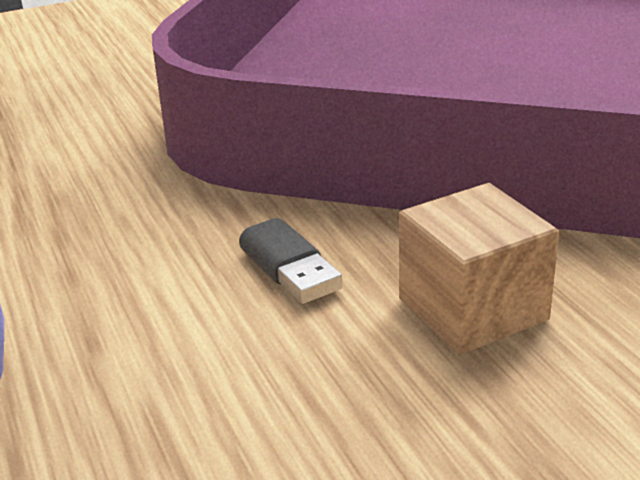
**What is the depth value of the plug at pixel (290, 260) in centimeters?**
Estimated at 24.7 cm.

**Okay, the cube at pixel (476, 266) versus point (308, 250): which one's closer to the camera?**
That's the cube at pixel (476, 266).

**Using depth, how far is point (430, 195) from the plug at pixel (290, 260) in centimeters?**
Close to 5.1 cm.

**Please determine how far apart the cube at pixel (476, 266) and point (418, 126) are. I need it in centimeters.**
The distance is about 6.5 cm.

